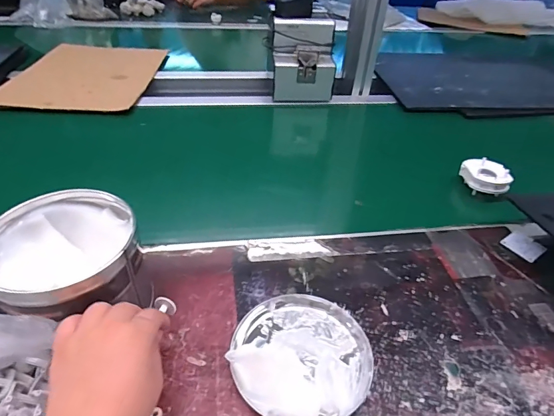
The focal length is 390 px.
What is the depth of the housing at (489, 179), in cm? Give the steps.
Opposite edges: (459, 176), (512, 176)
Actual span ≈ 8.1 cm
Span in pixels = 512 - 459 = 53 px
Distance from the camera = focal length · actual span / span in pixels = 390 · 8.1 / 53 = 59.6 cm
